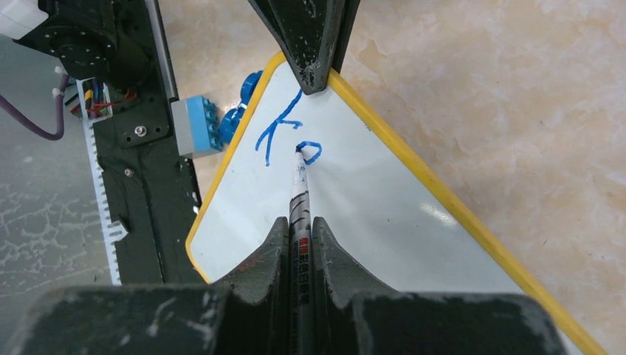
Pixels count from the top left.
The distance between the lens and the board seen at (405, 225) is 0.163m.
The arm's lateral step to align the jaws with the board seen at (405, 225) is 0.051m to the right.
